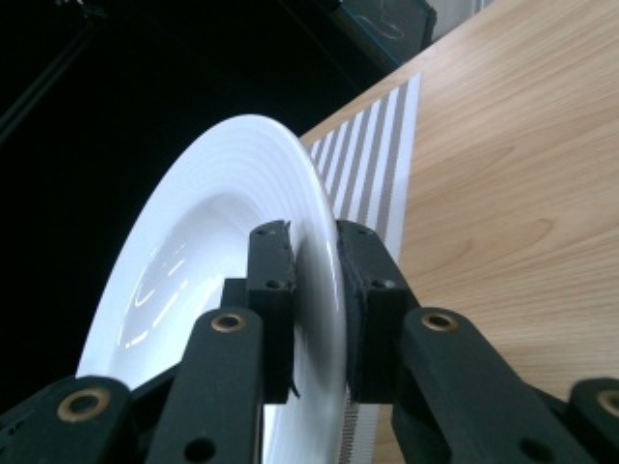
The picture puts the surface at (577, 45) at a depth of 27 centimetres.
From the viewpoint, the surface at (364, 62) is farther than the surface at (442, 323) by approximately 131 centimetres.
The distance separating the surface at (577, 45) and the surface at (325, 443) is roughly 29 centimetres.
The camera is separated from the surface at (320, 26) by 130 centimetres.
The surface at (320, 26) and the surface at (442, 323) sit about 139 centimetres from each other.
The camera sees the surface at (211, 115) at a depth of 137 centimetres.
